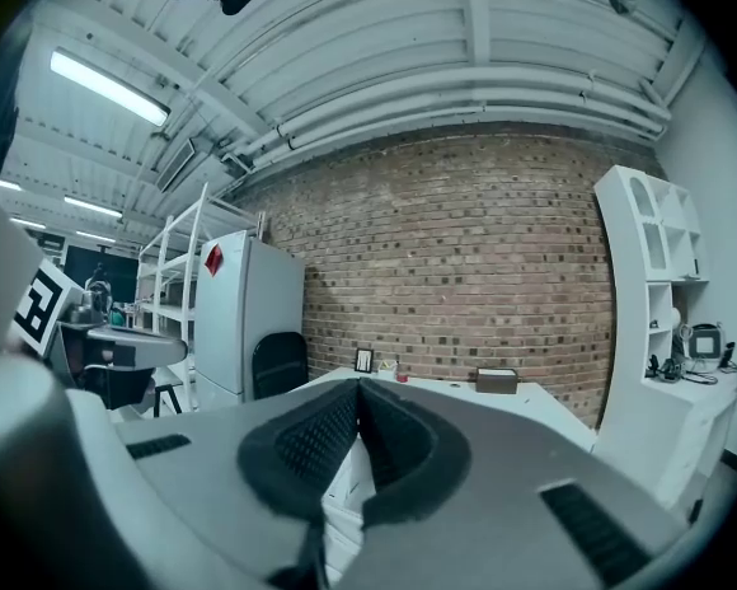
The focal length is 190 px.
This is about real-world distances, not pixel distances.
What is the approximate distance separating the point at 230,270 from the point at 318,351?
0.794 metres

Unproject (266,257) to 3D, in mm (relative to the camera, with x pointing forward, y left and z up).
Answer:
(972, 569, 207)

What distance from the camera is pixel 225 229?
1.493 metres

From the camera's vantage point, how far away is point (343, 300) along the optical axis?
4.189 feet

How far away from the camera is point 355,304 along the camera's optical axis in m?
1.247

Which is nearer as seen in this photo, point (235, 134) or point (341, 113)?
point (341, 113)

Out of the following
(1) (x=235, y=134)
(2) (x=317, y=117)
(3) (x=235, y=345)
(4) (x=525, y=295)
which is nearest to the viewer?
(3) (x=235, y=345)

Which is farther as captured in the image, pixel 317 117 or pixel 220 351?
pixel 317 117

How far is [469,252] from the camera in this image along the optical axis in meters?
1.026

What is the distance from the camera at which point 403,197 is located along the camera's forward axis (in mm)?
1179

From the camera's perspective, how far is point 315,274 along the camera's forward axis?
136.9cm

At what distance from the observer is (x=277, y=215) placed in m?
1.567

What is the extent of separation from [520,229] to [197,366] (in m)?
2.123

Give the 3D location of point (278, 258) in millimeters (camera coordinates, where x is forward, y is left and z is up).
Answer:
(1068, 537, 216)

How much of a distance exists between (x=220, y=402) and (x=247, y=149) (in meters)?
1.928

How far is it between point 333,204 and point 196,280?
213.0 centimetres

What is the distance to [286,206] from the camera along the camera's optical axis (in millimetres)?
1536

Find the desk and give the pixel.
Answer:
(487, 403)
